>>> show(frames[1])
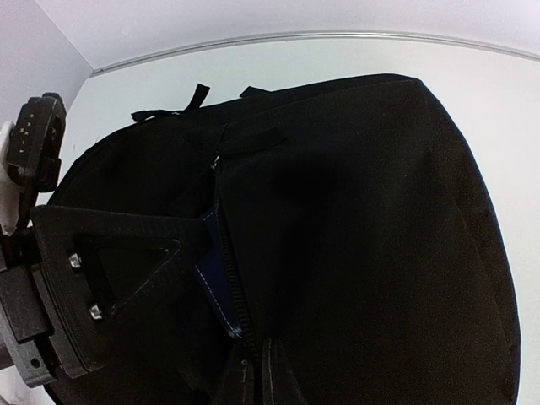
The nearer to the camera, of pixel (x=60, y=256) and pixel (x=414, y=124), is pixel (x=60, y=256).
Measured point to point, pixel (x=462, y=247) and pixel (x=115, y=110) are 21.4 in apart.
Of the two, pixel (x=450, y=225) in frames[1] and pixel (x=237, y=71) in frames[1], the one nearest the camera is pixel (x=450, y=225) in frames[1].
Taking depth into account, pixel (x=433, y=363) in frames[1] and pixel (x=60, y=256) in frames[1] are 7.1 in apart.
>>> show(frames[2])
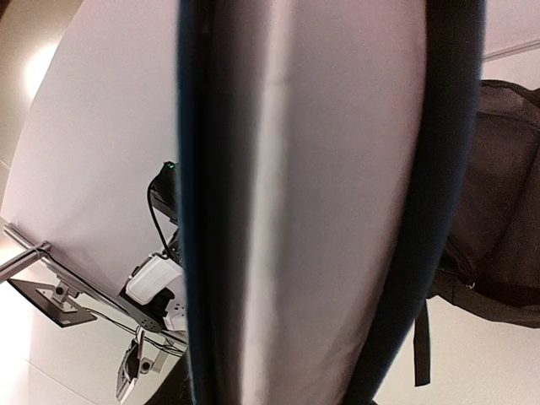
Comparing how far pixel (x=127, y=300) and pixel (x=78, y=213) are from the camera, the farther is pixel (x=78, y=213).
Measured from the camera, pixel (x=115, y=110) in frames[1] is 18.4 in away.
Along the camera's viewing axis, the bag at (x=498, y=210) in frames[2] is 11.2 in out.
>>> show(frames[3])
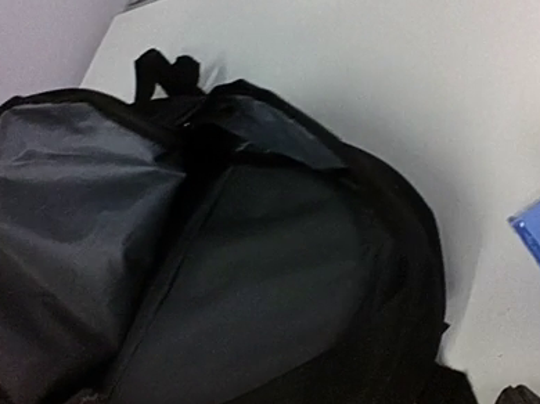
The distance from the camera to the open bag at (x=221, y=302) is 12.5 in.
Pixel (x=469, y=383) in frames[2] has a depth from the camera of 9.4 in.
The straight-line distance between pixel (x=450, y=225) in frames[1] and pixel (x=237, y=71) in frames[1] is 15.1 in.
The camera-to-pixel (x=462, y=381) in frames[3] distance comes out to 9.2 in.
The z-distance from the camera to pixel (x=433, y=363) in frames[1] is 4.7 in.
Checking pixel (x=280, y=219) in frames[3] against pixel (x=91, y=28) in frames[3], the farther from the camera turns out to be pixel (x=91, y=28) in frames[3].
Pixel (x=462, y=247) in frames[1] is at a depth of 6.0 in.
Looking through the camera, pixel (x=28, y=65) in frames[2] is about 35.7 in away.
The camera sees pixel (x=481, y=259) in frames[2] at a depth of 10.5 in.
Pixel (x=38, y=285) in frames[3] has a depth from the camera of 12.8 in.
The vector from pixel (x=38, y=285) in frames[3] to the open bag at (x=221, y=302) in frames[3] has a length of 5.5 in.
